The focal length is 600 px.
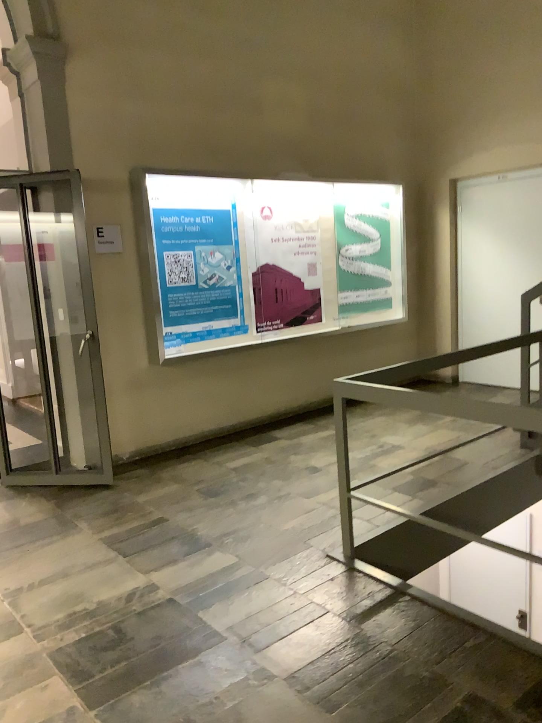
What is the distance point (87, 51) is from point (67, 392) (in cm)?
245

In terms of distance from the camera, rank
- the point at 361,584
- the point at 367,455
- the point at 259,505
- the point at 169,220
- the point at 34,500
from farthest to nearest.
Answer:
the point at 169,220
the point at 367,455
the point at 34,500
the point at 259,505
the point at 361,584

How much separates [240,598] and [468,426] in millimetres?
2640

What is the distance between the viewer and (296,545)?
10.2 feet

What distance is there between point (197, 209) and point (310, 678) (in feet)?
12.1

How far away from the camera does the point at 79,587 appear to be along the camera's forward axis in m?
2.81

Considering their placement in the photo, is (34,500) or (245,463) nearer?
(34,500)

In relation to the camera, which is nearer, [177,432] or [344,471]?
[344,471]

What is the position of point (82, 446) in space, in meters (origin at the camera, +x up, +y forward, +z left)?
(-0.70, 4.53, 1.42)

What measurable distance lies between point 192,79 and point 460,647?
4.34 metres

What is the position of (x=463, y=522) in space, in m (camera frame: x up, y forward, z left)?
(-1.04, 3.70, -1.19)

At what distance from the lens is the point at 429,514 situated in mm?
3658

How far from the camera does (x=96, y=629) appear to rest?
247 centimetres

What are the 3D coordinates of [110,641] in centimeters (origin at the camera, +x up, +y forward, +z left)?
(-114, 239, 64)

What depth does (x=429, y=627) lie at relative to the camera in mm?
2361

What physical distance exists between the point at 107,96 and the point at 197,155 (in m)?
0.83

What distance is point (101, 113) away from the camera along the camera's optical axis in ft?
14.3

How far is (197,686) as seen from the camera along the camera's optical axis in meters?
2.12

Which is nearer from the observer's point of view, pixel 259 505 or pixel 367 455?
pixel 259 505

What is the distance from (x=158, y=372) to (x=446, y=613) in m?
2.99

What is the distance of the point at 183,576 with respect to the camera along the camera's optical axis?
2861 millimetres

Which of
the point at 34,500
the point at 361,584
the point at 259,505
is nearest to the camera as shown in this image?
the point at 361,584

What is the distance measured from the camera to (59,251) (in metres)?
4.19
